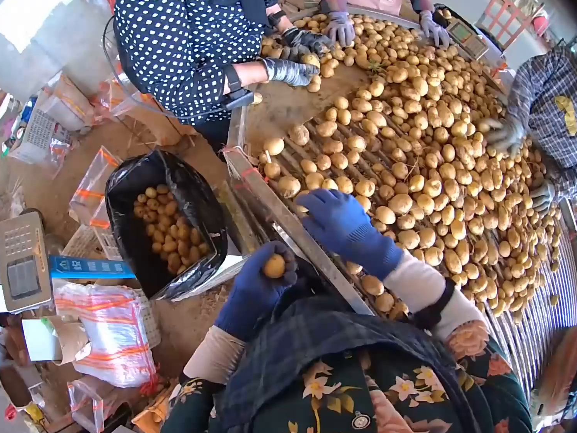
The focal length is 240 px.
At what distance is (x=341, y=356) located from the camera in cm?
21.2

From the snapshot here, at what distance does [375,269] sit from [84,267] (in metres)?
0.768

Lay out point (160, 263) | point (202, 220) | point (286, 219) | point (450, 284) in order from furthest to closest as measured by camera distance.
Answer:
point (160, 263) → point (202, 220) → point (286, 219) → point (450, 284)

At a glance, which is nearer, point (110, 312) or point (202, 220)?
point (202, 220)

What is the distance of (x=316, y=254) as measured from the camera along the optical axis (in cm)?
42.8

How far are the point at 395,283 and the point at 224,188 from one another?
0.753m

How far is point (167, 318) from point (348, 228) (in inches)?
49.74

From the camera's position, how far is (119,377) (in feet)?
2.152

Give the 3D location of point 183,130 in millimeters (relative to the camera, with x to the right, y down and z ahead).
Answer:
(-656, -554, 1339)

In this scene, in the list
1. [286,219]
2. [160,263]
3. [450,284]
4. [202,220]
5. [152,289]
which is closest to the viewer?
[450,284]

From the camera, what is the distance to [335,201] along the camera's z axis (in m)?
0.342

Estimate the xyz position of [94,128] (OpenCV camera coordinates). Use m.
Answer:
(-1.547, -0.735, 1.340)

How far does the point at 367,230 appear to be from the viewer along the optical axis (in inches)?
13.00

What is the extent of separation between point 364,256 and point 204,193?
19.39 inches

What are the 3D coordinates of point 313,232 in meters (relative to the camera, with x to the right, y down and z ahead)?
(0.039, 0.024, 0.376)

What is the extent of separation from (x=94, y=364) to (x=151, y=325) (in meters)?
0.513

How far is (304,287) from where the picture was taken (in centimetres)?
69.5

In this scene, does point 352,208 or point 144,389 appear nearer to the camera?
point 352,208

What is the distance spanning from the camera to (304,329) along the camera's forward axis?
27.0cm

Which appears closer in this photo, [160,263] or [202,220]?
[202,220]

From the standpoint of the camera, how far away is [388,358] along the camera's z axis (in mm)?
195

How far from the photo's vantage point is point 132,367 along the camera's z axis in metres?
0.726

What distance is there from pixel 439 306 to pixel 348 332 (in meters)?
0.159
